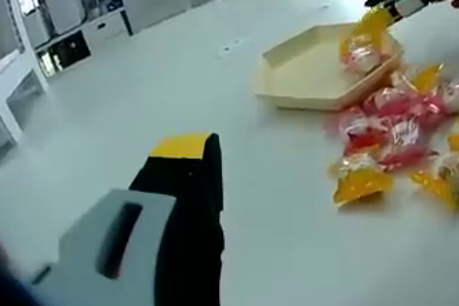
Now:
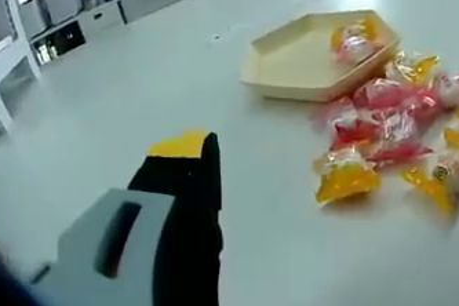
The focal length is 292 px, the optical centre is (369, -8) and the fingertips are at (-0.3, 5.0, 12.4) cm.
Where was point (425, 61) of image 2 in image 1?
[428, 70]
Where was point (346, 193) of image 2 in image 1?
[361, 194]
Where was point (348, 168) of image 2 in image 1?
[361, 172]
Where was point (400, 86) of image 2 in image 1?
[406, 94]
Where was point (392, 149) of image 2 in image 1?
[400, 153]
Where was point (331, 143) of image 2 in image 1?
[345, 149]
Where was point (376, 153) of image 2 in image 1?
[386, 157]
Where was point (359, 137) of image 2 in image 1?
[370, 142]
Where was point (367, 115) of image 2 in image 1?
[376, 122]
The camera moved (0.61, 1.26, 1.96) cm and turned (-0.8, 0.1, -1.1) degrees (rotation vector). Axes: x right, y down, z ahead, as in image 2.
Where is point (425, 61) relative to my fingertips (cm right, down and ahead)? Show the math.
Match in image 1: (428, 70)
Lens distortion: small
Corrected for the turn = (428, 70) rotated by (0.8, -0.1, 1.1) degrees = (426, 67)
Parallax in y = 67 - 61 = 6 px, too small to triangulate
Depth ~ 30.4 cm
Right of the camera ~ 6.0 cm
Down from the camera ~ 7.4 cm
Offset = (right, down, depth) - fingertips = (6.0, 7.4, 30.4) - (-0.3, 5.0, 12.4) = (6.3, 2.4, 18.0) cm
Would the fingertips close on that exact spot? no
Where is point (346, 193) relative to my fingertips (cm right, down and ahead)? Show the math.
Match in image 1: (361, 194)
Lens distortion: too large to triangulate
Depth ~ 16.4 cm
Right of the camera ~ -1.5 cm
Down from the camera ~ 13.7 cm
Offset = (right, down, depth) - fingertips = (-1.5, 13.7, 16.4) - (-0.3, 5.0, 12.4) = (-1.2, 8.7, 4.0) cm
Would the fingertips close on that exact spot? no
